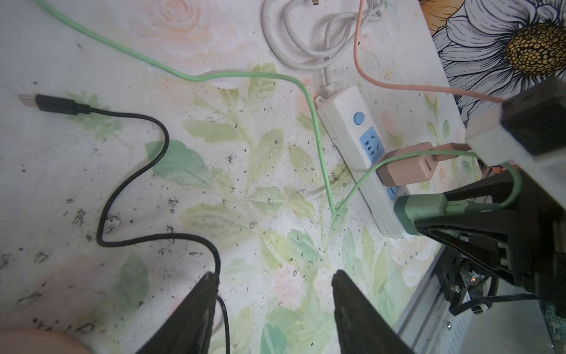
Prompt: Which vertical adjustment, up or down in the camera picture, aims the jaws straight at the power strip at [342, 111]?
Response: up

Prompt: distance left right from fingers to the power strip at [342, 111]? Report lengths in cm. Just the number. Use signs: + is right.
Response: 7.7

Prompt: how far ahead of the gripper tips is the power strip at [342, 111] along its axis
Report lengths in cm. Just the number.
Response: 16.2

